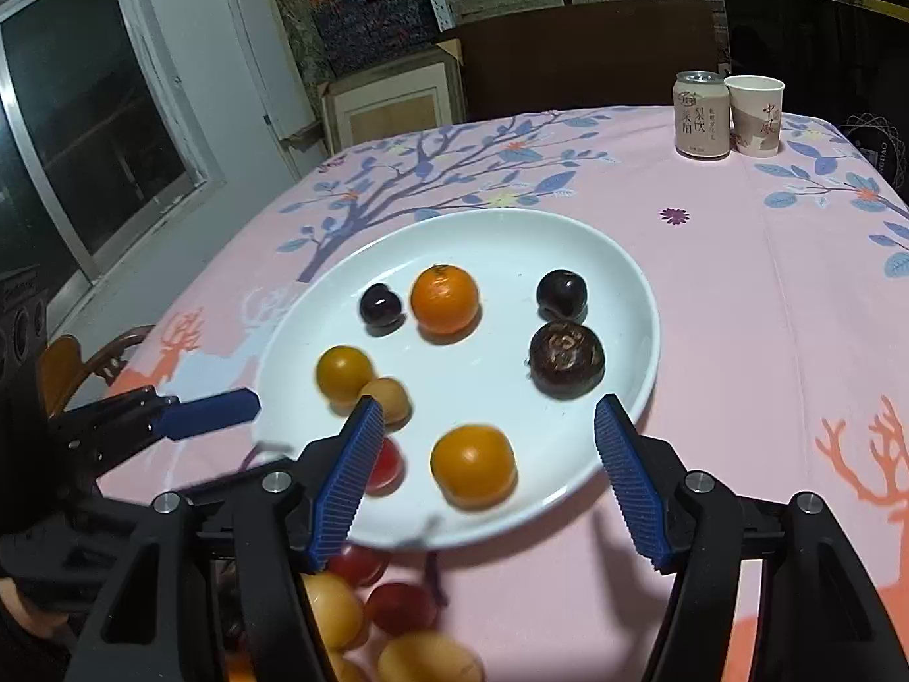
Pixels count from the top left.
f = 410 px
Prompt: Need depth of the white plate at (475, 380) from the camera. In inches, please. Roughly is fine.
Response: 9 in

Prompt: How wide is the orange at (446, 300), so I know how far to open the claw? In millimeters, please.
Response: 44 mm

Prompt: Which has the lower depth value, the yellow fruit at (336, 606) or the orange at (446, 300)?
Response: the yellow fruit

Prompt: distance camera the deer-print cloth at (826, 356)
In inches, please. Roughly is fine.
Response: 7 in

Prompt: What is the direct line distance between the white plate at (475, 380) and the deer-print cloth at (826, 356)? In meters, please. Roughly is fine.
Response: 0.22 m

